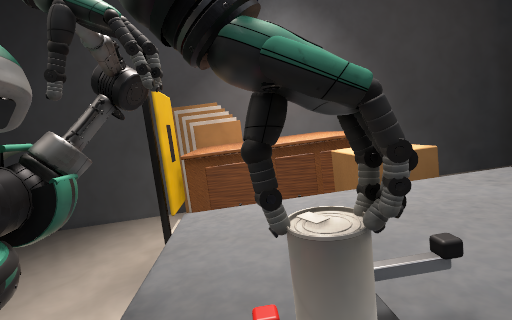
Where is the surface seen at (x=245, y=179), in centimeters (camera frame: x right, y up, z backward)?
(-9.3, -17.3, -255.5)

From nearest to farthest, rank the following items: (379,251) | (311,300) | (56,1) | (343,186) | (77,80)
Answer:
(311,300)
(56,1)
(379,251)
(343,186)
(77,80)

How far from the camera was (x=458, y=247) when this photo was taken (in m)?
0.487

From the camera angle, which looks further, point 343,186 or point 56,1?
point 343,186

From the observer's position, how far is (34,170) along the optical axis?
562 millimetres

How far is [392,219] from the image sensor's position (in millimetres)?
1015

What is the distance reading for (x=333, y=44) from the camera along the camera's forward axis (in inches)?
175.07

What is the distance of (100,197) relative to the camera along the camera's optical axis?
14.379ft

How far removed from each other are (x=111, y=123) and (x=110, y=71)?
13.602ft

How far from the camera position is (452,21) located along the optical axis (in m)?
4.559

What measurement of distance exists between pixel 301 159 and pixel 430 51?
11.600 ft

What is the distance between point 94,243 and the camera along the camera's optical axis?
3.557m

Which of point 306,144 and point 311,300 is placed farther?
point 306,144

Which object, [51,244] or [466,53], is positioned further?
[466,53]

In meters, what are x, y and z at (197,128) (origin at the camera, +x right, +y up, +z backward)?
(-0.840, 0.453, -4.147)

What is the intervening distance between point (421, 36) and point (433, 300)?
508.7cm

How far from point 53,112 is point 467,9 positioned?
6.532 metres

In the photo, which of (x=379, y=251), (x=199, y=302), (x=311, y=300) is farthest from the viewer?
(x=379, y=251)

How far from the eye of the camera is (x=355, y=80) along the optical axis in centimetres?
15.0

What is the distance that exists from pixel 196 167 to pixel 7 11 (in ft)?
13.037

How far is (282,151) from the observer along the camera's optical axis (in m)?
2.563

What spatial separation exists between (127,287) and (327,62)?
2664 millimetres

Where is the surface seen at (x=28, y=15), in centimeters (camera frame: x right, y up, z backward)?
(-321.3, 204.1, -407.7)
